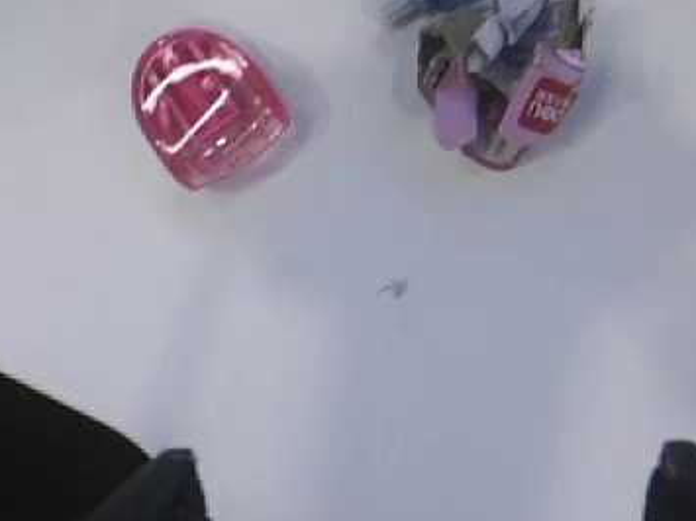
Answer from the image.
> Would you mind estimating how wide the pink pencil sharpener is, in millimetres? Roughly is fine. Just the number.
37
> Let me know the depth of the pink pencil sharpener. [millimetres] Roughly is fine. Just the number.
266
